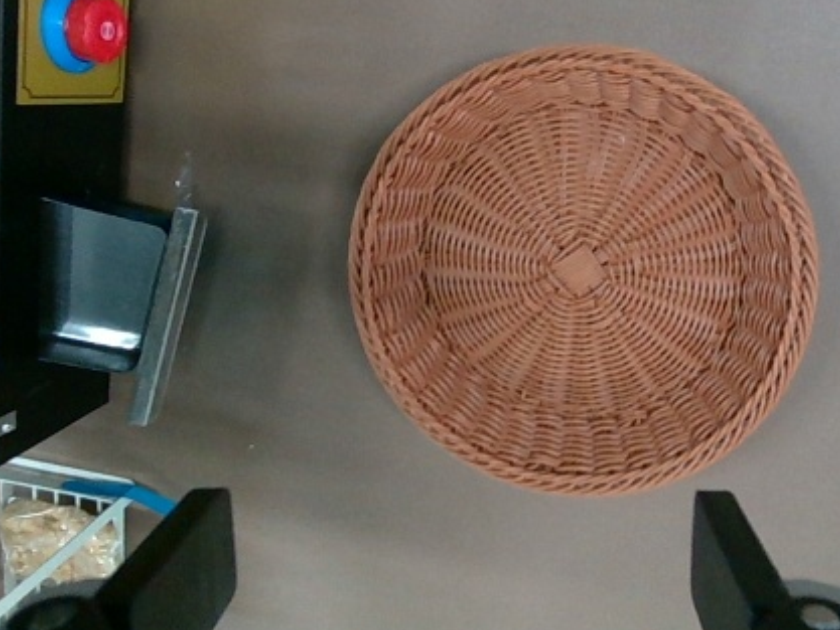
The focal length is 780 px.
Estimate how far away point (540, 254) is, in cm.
53.0
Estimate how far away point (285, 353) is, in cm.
59.1
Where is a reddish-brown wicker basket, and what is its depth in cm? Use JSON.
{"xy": [587, 246], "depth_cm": 52.3}
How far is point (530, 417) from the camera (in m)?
0.548
